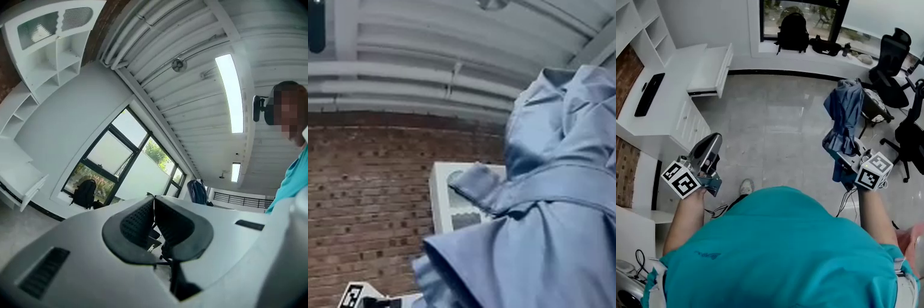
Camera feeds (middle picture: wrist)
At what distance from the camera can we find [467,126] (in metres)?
2.050

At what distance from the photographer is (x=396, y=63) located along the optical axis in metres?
1.882

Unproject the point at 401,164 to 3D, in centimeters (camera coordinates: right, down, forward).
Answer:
(-43.7, 6.9, 170.4)

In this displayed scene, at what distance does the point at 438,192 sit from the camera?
4.358ft

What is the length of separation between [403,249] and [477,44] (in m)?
1.629

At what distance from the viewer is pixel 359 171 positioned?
1599 millimetres

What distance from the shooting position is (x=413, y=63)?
192.0cm

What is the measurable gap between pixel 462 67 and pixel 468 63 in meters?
0.066

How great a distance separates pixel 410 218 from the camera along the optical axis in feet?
4.945

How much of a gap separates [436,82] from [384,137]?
55.5cm

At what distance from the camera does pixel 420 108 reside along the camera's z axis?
6.370ft

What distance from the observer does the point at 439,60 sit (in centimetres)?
196.3

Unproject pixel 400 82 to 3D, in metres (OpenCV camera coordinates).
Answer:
(-0.455, -0.522, 1.731)

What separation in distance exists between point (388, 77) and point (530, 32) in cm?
111.4

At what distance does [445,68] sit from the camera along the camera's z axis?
204.4 cm

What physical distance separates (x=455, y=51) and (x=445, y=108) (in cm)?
47.5

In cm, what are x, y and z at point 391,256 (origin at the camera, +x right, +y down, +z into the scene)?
(-48.0, 60.8, 135.2)

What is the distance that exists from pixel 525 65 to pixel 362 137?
148.2 centimetres
